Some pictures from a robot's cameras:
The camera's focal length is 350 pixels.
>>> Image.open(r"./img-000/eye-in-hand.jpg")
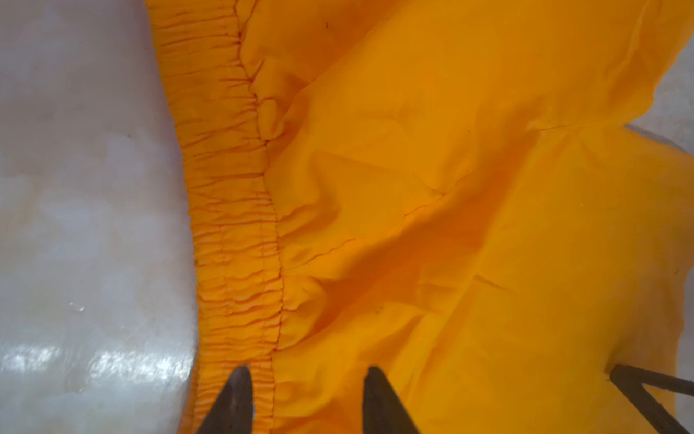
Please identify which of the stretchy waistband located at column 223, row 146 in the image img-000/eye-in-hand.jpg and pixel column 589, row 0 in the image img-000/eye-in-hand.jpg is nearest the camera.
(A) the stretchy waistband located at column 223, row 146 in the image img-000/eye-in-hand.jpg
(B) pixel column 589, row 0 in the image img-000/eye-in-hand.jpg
A
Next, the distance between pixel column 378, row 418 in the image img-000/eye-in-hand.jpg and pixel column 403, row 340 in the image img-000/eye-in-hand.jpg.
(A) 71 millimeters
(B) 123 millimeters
B
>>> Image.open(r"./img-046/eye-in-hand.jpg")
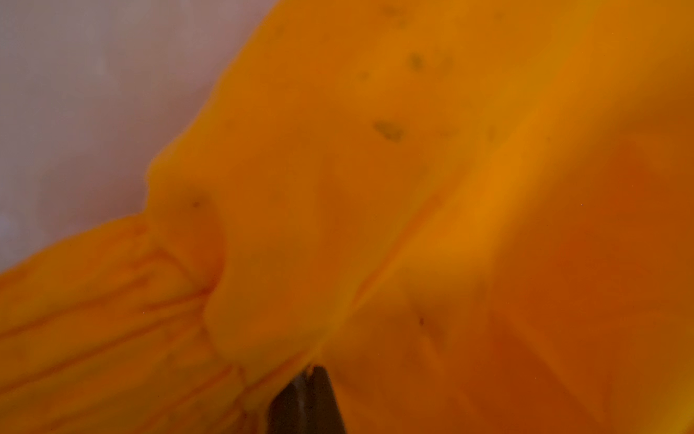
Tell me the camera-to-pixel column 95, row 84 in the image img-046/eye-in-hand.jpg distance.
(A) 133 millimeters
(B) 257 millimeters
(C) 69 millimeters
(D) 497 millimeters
C
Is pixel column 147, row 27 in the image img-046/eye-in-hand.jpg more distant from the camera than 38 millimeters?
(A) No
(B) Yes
B
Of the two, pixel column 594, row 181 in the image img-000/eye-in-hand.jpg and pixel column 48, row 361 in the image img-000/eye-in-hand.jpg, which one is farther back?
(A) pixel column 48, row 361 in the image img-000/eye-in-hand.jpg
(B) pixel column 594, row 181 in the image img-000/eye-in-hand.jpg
B
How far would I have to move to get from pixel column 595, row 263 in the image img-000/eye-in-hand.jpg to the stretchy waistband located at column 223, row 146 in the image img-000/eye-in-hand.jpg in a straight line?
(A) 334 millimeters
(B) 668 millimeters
A
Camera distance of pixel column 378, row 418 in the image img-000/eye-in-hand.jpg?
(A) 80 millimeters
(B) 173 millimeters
A
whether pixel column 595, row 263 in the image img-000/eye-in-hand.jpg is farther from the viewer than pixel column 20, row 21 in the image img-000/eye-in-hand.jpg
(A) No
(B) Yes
B
